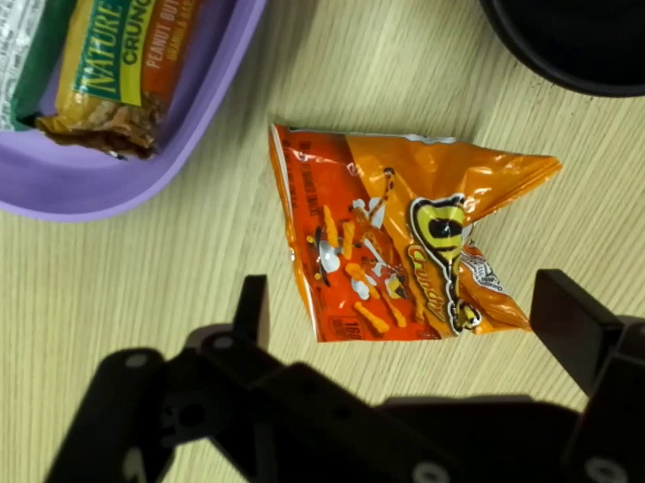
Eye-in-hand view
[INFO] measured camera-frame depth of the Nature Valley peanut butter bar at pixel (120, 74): 17.9 centimeters
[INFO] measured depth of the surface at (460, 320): 21.5 centimeters
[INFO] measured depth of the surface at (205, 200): 24.3 centimeters
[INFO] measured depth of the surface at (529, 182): 19.5 centimeters
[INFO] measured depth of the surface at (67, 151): 22.4 centimeters
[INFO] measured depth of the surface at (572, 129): 24.3 centimeters
